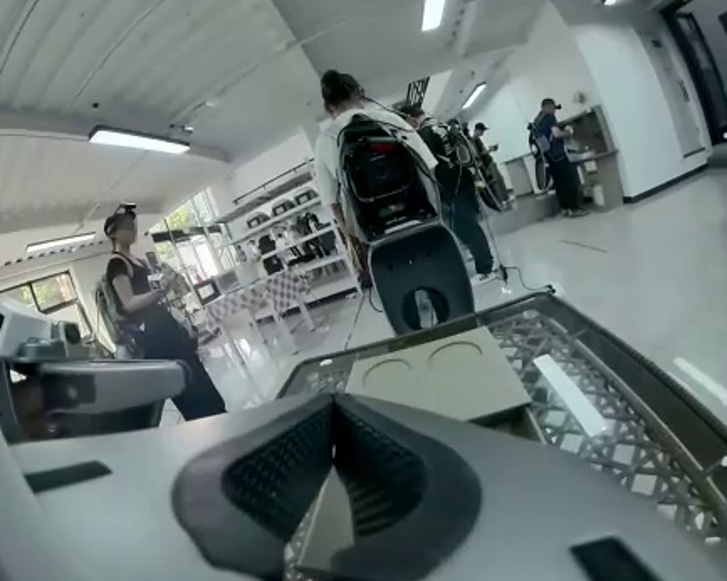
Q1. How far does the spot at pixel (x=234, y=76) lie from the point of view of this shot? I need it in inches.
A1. 72.9 in

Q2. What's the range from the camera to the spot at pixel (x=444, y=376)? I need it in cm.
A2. 33.2 cm

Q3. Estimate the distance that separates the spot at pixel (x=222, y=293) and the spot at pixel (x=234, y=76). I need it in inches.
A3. 92.0 in

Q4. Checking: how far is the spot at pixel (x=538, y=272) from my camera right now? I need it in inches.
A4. 75.7 in

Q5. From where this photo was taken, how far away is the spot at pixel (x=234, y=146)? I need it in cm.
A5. 328.1 cm

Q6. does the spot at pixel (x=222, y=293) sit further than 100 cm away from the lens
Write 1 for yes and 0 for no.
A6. 1

